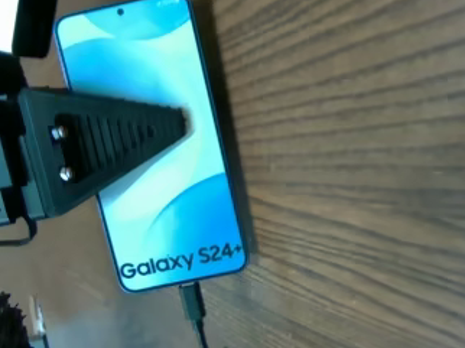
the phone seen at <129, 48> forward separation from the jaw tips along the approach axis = 173 mm.
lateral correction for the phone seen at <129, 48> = Left.
